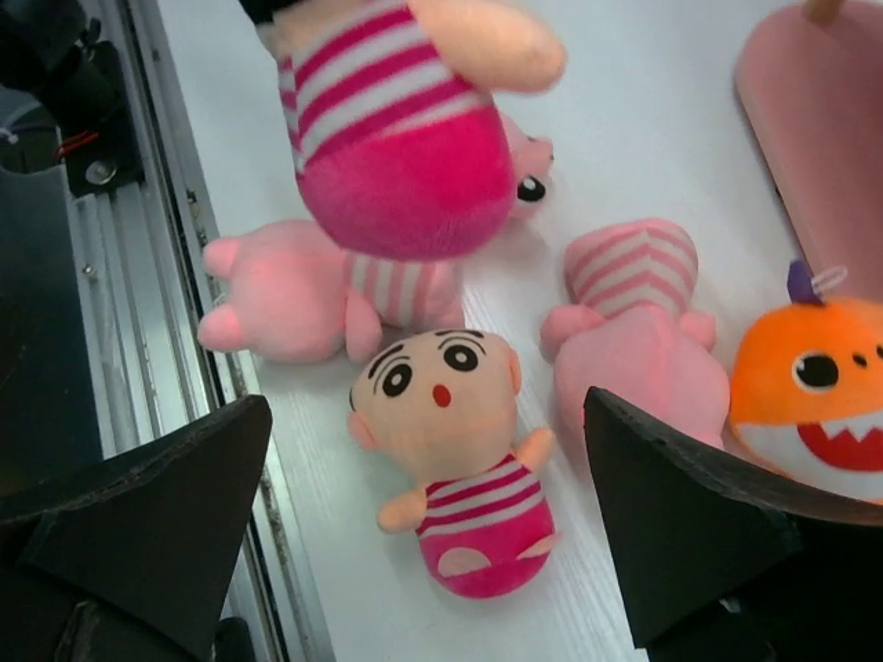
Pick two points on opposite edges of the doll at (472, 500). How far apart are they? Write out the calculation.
True span ≈ 16.3 cm
Edges: (421, 334), (501, 593)
Span in pixels = sqrt((501 - 421)^2 + (593 - 334)^2) = 271 px
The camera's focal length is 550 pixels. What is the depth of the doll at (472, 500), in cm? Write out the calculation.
Depth = focal length * true span / span in pixels = 550 * 16.3 / 271 = 33.1 cm
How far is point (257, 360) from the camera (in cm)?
44.2
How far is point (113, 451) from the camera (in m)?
0.42
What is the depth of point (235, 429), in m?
0.12
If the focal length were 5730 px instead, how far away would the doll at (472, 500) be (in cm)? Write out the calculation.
Depth = focal length * true span / span in pixels = 5730 * 16.3 / 271 = 344.6 cm
